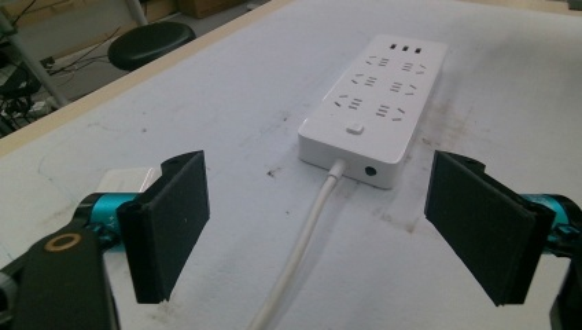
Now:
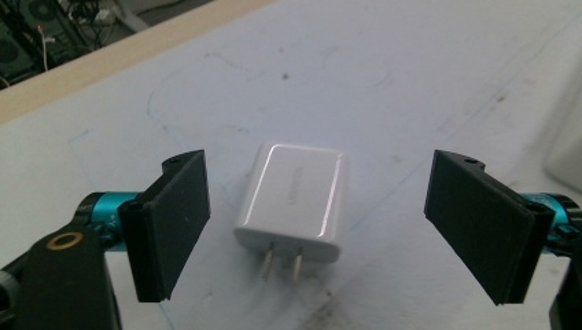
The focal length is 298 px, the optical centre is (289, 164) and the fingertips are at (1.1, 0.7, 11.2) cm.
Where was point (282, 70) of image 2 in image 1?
[142, 127]
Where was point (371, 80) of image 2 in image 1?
[203, 123]
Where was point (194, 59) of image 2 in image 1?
[79, 130]
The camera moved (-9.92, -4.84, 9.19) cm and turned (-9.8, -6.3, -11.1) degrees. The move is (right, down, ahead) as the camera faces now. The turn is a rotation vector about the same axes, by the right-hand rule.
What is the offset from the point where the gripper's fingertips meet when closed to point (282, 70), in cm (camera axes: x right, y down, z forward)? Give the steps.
In image 1: (142, 127)
Lens distortion: small
Corrected for the turn = (142, 127) rotated by (9.8, 6.3, 11.1) degrees = (190, 52)
Disparity in x = 190 - 282 = -92 px
Pixels from centre = 190 - 289 = -99 px
Depth = (focal length * move right - pixels from centre * move ahead) / disparity = (298 * (-9.92) - (-99) * 9.19) / (-92) = (-2956.16 - (-909.81)) / (-92) = -2046.35 / (-92) = 22.2 cm
Right of the camera = (x - centre x) * depth / focal length = (282 - 289) * 22.2 / 298 = -0.5 cm
Down from the camera = (y - centre y) * depth / focal length = (70 - 164) * 22.2 / 298 = -7.0 cm
Offset = (right, down, depth) - fingertips = (-0.5, -7.0, 22.2) - (1.1, 0.7, 11.2) = (-1.6, -7.7, 11.0) cm
Between the fingers? no
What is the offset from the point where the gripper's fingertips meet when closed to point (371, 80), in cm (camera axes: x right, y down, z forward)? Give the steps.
In image 1: (203, 123)
Lens distortion: small
Corrected for the turn = (203, 123) rotated by (9.8, 6.3, 11.1) degrees = (249, 58)
Disparity in x = 249 - 371 = -122 px
Pixels from centre = 249 - 289 = -40 px
Depth = (focal length * move right - pixels from centre * move ahead) / disparity = (298 * (-9.92) - (-40) * 9.19) / (-122) = (-2956.16 - (-367.6)) / (-122) = -2588.56 / (-122) = 21.2 cm
Right of the camera = (x - centre x) * depth / focal length = (371 - 289) * 21.2 / 298 = 5.8 cm
Down from the camera = (y - centre y) * depth / focal length = (80 - 164) * 21.2 / 298 = -6.0 cm
Offset = (right, down, depth) - fingertips = (5.8, -6.0, 21.2) - (1.1, 0.7, 11.2) = (4.7, -6.7, 10.0) cm
Between the fingers? no
